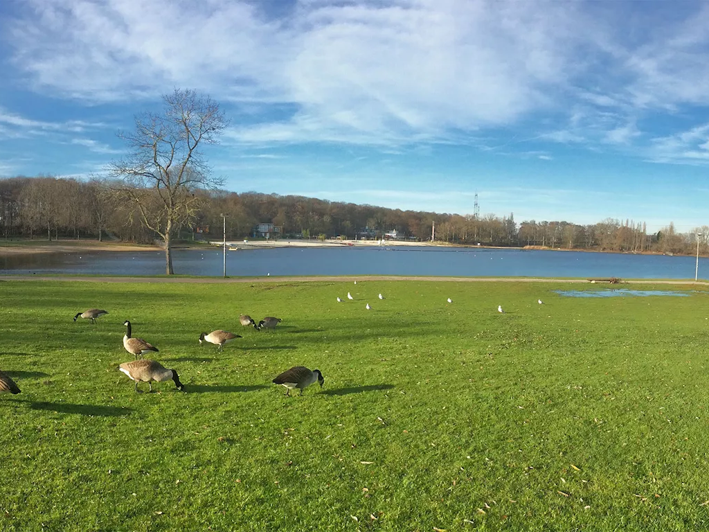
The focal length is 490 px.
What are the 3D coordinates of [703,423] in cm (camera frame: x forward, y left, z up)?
(766, -535, -242)

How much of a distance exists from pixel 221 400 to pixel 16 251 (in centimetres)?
8419

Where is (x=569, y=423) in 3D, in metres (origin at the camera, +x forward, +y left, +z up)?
(7.51, -3.24, -2.38)

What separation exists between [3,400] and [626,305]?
26.4 meters

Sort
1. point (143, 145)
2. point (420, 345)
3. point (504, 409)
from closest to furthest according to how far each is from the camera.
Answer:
point (504, 409) → point (420, 345) → point (143, 145)

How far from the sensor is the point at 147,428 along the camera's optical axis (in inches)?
265

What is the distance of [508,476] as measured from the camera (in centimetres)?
571

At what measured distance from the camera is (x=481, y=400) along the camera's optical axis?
8508 mm

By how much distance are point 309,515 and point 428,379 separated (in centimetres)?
534

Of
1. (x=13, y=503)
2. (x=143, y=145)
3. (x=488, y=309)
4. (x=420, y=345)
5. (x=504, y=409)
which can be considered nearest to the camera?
(x=13, y=503)

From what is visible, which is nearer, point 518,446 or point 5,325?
point 518,446

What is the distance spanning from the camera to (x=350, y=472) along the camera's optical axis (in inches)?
225

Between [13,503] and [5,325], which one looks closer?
[13,503]

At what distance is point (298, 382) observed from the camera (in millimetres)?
8206

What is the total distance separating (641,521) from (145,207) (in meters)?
42.1

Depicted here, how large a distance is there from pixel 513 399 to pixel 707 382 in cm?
468

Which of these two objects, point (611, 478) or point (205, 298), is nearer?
point (611, 478)

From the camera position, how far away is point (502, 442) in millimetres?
6665

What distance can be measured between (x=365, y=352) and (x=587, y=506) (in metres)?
7.65

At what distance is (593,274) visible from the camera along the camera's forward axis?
64065mm

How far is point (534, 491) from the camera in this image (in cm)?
539

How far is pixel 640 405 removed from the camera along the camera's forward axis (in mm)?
8499

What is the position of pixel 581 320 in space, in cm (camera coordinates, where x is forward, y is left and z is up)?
(1978, -900, -216)
